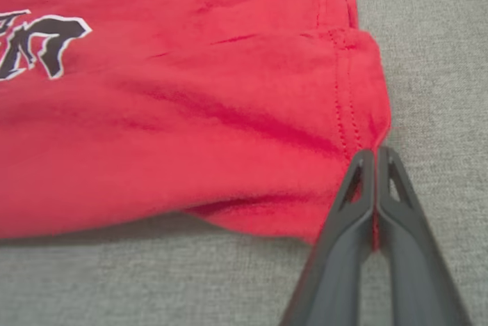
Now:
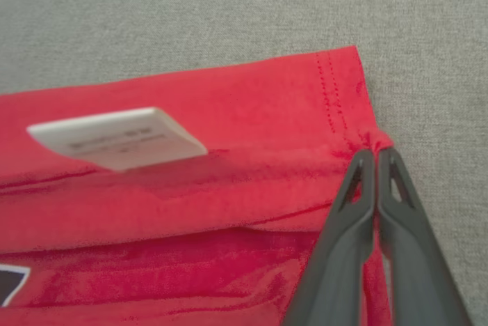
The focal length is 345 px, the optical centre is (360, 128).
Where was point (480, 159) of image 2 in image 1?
out of view
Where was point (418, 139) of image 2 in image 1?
[438, 4]
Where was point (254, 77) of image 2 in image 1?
out of view
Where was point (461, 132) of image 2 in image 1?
out of view
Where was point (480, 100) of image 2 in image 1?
out of view
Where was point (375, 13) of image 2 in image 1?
out of view
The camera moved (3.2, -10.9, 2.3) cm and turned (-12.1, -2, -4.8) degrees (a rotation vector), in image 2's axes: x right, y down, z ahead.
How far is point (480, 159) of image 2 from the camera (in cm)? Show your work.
In image 1: out of view, so can't triangulate
Depth by eye: about 14.5 cm
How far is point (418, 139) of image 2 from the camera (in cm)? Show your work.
In image 1: (438, 4)
Lens distortion: small
Without the rotation = (438, 4) rotated by (12.1, 2, 4.8) degrees = (474, -79)
Parallax in y = -79 - 139 = -218 px
Pixels from centre = -79 - 128 = -207 px
Depth = (focal length * move down - pixels from centre * move ahead) / parallax = (345 * (-10.9) - (-207) * 2.3) / (-218) = (-3760.5 - (-476.1)) / (-218) = -3284.4 / (-218) = 15.1 cm
